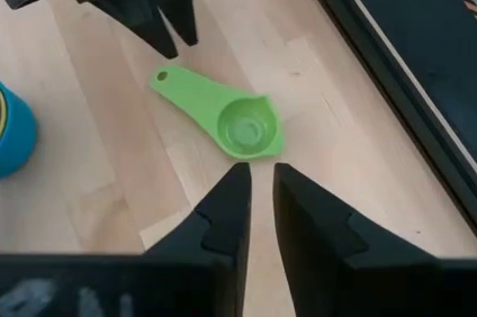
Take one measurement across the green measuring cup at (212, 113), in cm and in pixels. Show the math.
Physical size ~ 10.7 cm
Opposite edges: (166, 98), (284, 138)
Size in pixels = sqrt((284 - 166)**2 + (138 - 98)**2) = 125 px
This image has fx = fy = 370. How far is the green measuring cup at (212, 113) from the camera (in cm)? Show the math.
Distance from the camera = focal length * physical size / size in pixels = 370 * 10.7 / 125 = 31.7 cm
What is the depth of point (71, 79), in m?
0.34
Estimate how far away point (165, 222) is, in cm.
29.9
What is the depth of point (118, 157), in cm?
31.7
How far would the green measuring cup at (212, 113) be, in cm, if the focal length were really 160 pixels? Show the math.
Distance from the camera = focal length * physical size / size in pixels = 160 * 10.7 / 125 = 13.7 cm
